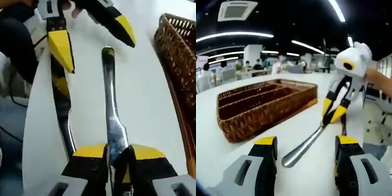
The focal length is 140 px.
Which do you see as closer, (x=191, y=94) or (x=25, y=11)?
(x=191, y=94)

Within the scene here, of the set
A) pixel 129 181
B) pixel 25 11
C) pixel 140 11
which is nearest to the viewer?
pixel 129 181

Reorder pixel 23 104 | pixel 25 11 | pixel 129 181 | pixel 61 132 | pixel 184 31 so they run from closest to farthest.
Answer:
pixel 129 181 < pixel 61 132 < pixel 184 31 < pixel 23 104 < pixel 25 11

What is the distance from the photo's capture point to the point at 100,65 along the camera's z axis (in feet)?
0.597

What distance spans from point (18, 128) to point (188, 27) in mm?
473

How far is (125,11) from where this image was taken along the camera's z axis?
0.283 metres

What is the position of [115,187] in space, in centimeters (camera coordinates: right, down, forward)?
(1.3, 8.2, 10.5)

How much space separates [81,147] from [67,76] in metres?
0.088

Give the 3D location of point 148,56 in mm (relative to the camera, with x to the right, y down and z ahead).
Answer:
(78, -66, 198)

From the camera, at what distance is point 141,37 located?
0.225m

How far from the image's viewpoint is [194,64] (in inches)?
5.00

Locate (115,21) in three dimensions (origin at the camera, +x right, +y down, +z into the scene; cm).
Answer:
(2.2, -10.3, 16.3)

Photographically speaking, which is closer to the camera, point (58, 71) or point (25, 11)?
point (58, 71)

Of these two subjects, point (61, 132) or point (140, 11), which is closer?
point (61, 132)

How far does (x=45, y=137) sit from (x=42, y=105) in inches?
1.51

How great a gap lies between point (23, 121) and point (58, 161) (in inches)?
10.69

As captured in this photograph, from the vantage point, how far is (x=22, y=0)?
178 millimetres

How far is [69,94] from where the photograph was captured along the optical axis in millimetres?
155

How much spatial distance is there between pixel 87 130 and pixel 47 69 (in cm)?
9.9

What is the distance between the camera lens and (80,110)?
5.77 inches

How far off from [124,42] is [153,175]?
16.8cm

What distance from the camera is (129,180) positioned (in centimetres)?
11.0

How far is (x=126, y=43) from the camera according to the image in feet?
0.581
